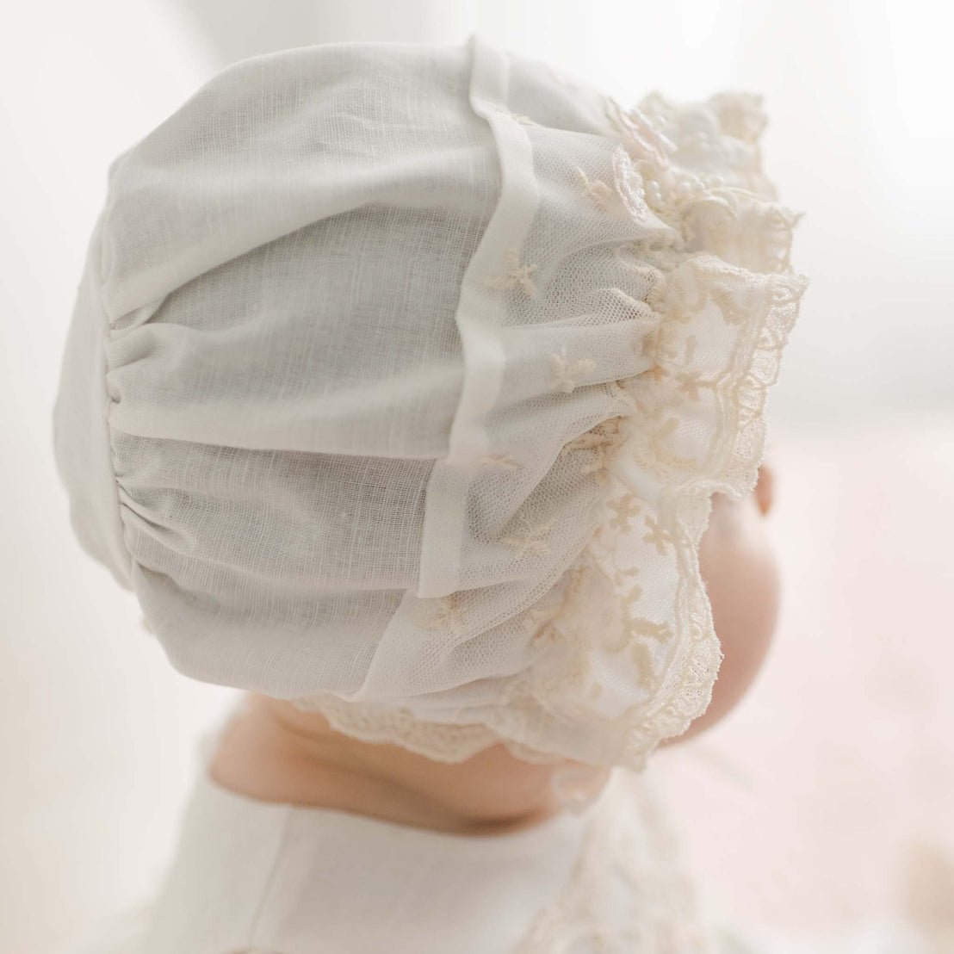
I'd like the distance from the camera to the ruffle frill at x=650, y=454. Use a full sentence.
The distance from the camera to the ruffle frill at x=650, y=454 is 31.1 centimeters.
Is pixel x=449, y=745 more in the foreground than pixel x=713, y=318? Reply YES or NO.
NO
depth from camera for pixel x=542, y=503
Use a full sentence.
The distance from the camera to pixel x=542, y=503 comes out to 31.6 centimeters.
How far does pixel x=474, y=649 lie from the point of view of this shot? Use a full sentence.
Pixel x=474, y=649 sits 32.9 centimeters from the camera.
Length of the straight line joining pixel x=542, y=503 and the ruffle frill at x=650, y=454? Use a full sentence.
The ruffle frill at x=650, y=454 lies at a distance from pixel x=542, y=503 of about 2.6 centimeters.
